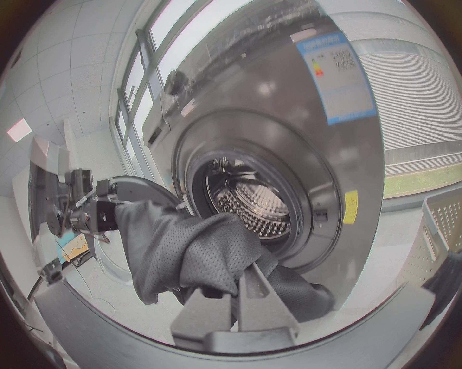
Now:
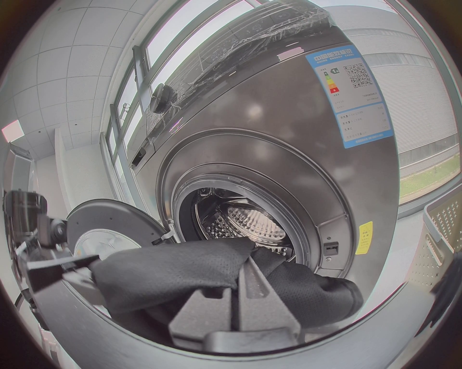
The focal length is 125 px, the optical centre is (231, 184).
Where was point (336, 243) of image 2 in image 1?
[325, 210]
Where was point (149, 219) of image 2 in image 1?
[165, 191]
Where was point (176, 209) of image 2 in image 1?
[189, 181]
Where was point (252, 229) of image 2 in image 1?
[258, 205]
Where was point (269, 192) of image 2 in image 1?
[267, 161]
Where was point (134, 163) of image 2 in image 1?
[150, 142]
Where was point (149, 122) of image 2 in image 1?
[164, 104]
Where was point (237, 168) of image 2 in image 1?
[241, 141]
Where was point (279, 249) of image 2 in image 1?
[283, 224]
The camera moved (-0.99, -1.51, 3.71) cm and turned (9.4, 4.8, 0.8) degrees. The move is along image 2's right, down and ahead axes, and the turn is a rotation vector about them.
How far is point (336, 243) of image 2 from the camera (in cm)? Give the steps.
Match in image 1: (325, 210)
Lens distortion: too large to triangulate
Estimated depth ≈ 13.3 cm
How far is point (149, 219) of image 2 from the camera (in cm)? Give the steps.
Match in image 1: (165, 191)
Lens distortion: too large to triangulate
Estimated depth ≈ 31.0 cm
